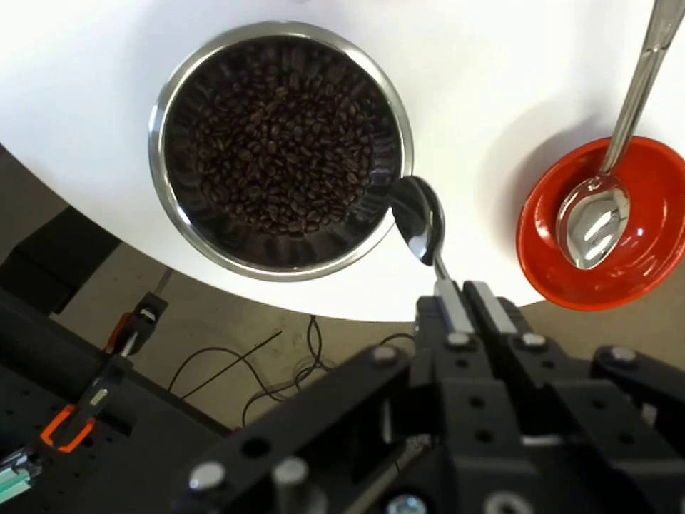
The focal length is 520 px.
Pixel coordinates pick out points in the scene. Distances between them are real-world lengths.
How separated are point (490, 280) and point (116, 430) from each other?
1.264 ft

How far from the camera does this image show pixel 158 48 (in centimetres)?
44.2

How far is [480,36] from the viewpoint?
45.3 cm

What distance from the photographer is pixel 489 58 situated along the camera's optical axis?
1.512ft

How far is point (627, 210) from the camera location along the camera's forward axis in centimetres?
48.4

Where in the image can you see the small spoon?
[424, 225]

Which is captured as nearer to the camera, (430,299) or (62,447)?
(430,299)

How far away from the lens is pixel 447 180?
0.505 meters

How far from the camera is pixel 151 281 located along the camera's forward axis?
1431 mm

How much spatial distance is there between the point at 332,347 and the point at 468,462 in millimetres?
1533

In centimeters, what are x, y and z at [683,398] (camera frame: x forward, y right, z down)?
(10.5, 7.1, 2.9)

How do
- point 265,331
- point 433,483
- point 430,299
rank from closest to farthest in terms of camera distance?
point 433,483
point 430,299
point 265,331

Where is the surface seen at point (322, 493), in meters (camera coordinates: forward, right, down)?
(0.091, -0.003, 0.041)

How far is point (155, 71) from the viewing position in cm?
44.8

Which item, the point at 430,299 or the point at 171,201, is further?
the point at 171,201

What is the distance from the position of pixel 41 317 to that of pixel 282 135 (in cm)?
24.5

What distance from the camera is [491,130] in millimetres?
487

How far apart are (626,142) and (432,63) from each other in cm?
17.5

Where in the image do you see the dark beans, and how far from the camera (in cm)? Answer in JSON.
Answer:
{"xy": [286, 143], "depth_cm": 44.2}
